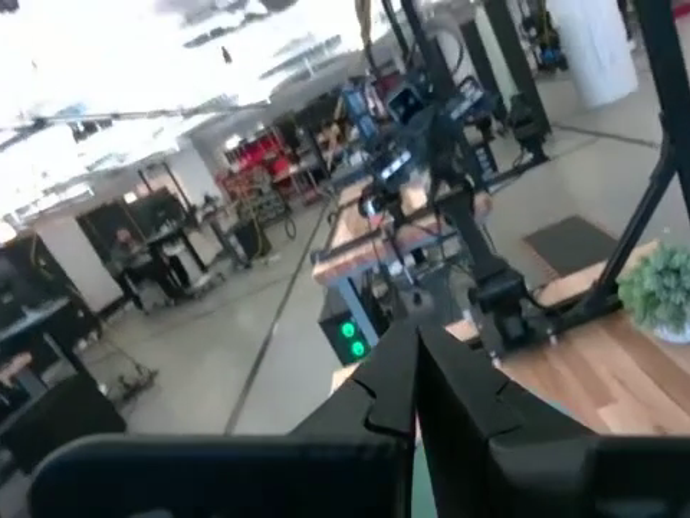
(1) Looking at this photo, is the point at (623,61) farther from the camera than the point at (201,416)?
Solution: Yes
